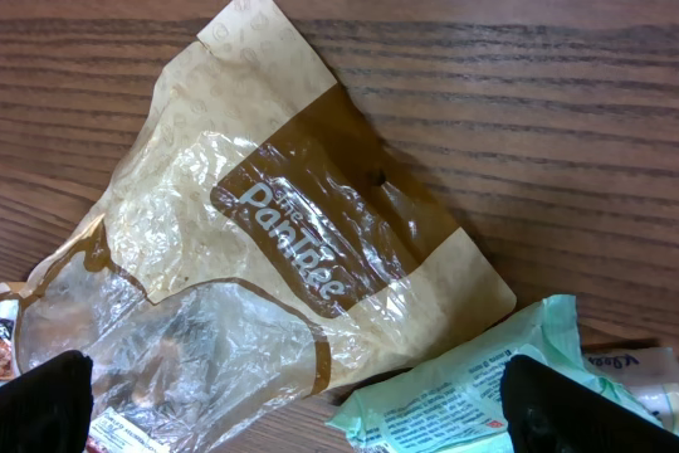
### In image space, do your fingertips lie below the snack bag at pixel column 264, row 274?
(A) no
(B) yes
B

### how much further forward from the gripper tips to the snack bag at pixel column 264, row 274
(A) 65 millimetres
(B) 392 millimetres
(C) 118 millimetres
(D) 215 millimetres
A

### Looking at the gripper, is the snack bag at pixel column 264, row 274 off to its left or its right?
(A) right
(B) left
B

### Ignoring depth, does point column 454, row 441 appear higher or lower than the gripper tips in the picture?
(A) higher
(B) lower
B

